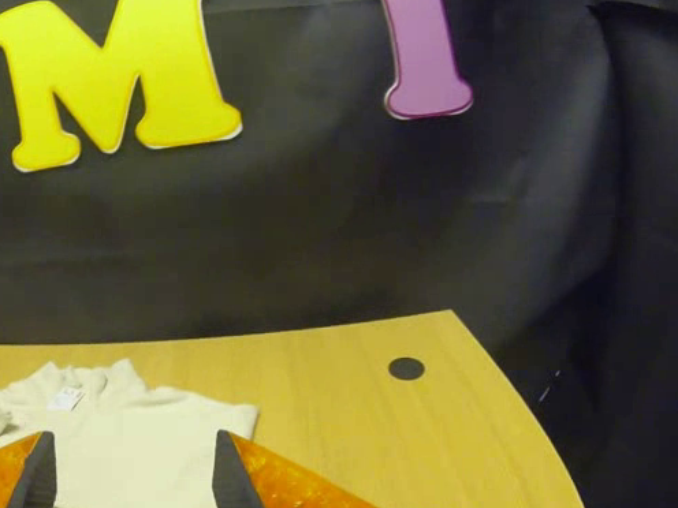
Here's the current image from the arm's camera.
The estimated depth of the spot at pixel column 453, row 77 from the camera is 0.650 metres.
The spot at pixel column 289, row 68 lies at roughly 0.589 metres from the camera.
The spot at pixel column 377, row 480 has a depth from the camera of 0.446 metres.
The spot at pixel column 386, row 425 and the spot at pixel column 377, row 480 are 0.098 metres apart.
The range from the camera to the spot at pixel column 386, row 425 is 0.535 metres.
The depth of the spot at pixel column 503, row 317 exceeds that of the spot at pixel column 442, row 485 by 0.410 metres.
